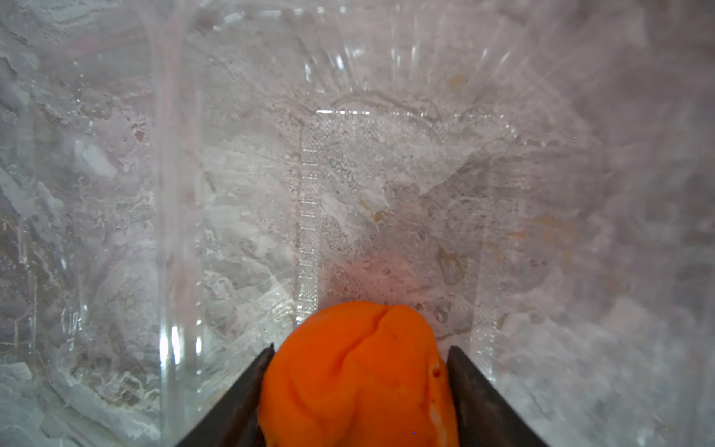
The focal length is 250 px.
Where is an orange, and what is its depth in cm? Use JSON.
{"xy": [356, 380], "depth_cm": 6.8}
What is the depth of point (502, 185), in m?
0.11
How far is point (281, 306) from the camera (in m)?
0.13
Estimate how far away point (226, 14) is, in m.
0.12
